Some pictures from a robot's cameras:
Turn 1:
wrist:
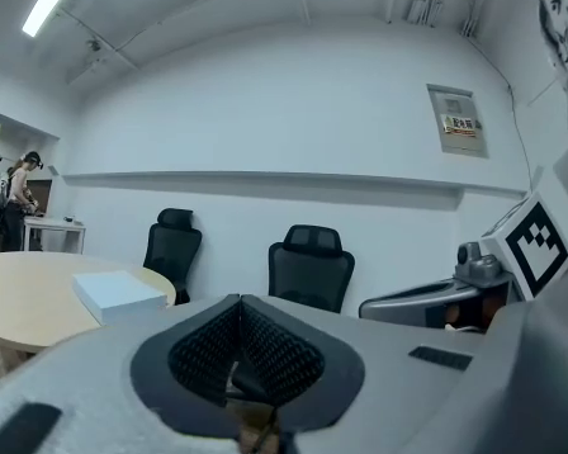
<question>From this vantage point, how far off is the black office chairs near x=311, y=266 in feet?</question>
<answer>3.8 ft</answer>
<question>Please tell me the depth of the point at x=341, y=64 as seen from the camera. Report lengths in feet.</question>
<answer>3.9 ft</answer>
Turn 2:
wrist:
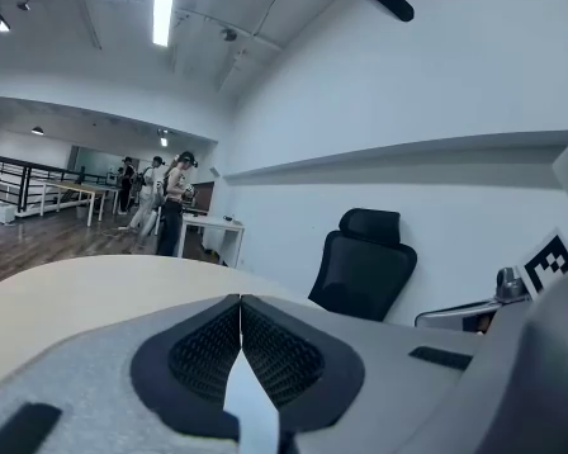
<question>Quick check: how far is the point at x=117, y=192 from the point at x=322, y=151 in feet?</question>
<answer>14.4 ft</answer>
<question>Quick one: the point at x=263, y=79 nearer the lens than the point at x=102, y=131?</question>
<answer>Yes</answer>
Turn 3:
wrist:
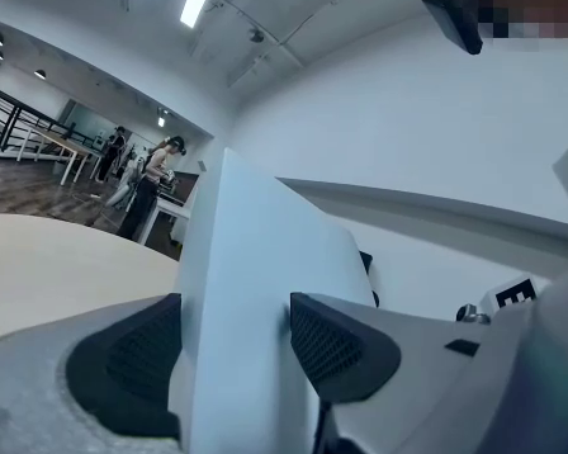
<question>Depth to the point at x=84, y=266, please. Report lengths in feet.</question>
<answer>1.0 ft</answer>
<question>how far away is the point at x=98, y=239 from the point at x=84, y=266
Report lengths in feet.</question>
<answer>0.5 ft</answer>
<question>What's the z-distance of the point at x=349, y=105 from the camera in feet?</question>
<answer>4.9 ft</answer>
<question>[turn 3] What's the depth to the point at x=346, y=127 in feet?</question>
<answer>4.7 ft</answer>
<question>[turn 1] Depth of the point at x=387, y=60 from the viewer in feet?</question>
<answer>3.7 ft</answer>
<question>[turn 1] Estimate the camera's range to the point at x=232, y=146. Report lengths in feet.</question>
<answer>4.2 ft</answer>
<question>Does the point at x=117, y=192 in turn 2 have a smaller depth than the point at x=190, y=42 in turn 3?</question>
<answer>No</answer>
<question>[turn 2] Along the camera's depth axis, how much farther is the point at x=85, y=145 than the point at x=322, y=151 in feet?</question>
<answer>3.8 ft</answer>
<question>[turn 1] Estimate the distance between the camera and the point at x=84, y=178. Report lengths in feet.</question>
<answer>5.3 ft</answer>
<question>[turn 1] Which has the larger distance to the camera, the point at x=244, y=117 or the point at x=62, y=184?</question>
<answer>The point at x=62, y=184</answer>
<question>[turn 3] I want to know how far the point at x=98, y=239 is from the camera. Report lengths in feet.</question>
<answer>1.3 ft</answer>
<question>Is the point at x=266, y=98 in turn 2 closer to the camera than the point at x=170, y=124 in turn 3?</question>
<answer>Yes</answer>
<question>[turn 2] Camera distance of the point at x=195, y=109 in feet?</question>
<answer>8.6 ft</answer>
